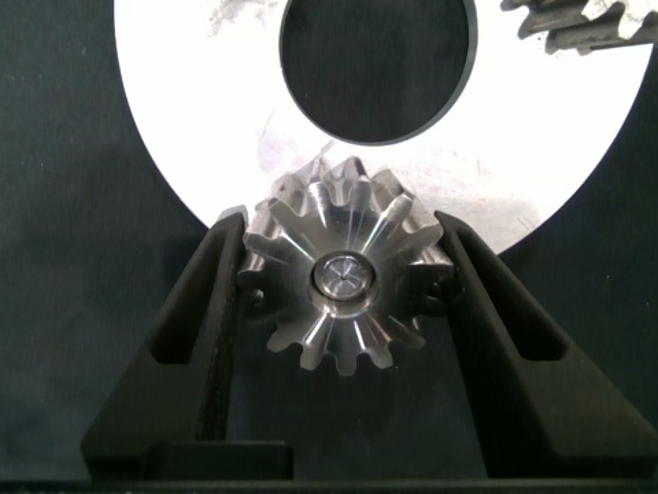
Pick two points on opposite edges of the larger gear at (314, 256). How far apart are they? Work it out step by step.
Physical size ≈ 4.5 cm
Edges: (248, 231), (430, 301)
Size in the image = √((430 - 248)² + (301 - 231)²) = 195 px
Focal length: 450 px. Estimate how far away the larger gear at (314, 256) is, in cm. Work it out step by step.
Distance = focal length × physical size / size in the image = 450 × 4.5 / 195 = 10.4 cm
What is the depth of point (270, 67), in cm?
12.0
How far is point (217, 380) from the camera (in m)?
0.082
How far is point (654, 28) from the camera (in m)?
0.086
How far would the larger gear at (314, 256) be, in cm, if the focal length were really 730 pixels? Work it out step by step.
Distance = focal length × physical size / size in the image = 730 × 4.5 / 195 = 16.8 cm
